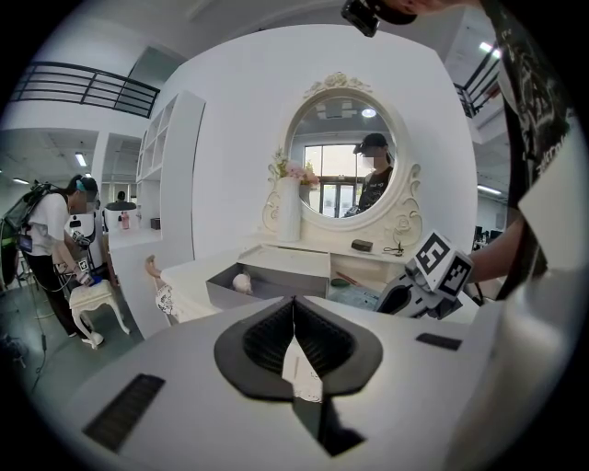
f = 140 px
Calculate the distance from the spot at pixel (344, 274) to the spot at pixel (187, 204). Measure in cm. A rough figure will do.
about 114 cm
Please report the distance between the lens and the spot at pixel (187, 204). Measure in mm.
about 896 mm
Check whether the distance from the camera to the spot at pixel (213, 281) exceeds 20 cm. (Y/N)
Y
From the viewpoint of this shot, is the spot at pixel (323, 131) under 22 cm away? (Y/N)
N
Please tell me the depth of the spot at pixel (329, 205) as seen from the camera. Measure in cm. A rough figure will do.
about 56 cm
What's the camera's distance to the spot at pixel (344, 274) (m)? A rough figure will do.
about 0.44 m
